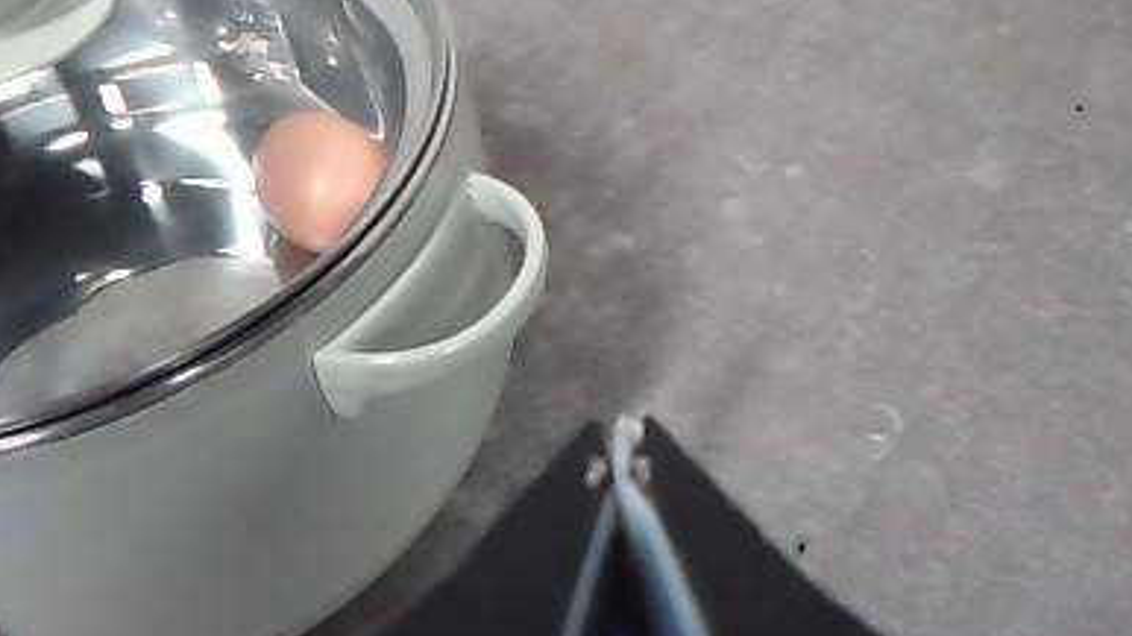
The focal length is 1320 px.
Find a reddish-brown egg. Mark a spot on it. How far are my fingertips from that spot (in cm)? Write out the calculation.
Where the fingertips would meet: at (620, 453), depth ≈ 13.4 cm
Reddish-brown egg: at (326, 174), depth ≈ 42.4 cm
Forward = object depth − fingertip depth = 42.4 − 13.4 = 29.0 cm
Right of the fingertips ≈ -9.5 cm
Down from the fingertips ≈ -3.4 cm
Distance = √(forward² + right² + down²) = √(29.0² + (-9.5)² + (-3.4)²) = 30.7 cm
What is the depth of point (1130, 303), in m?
0.464
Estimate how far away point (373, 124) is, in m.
0.429
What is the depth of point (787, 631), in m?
0.088
